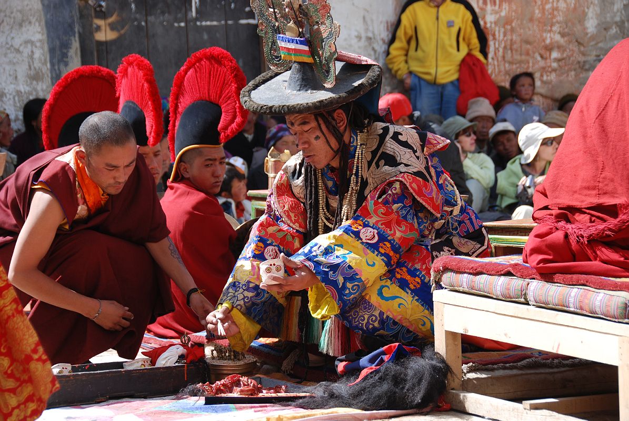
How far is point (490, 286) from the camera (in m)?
5.684
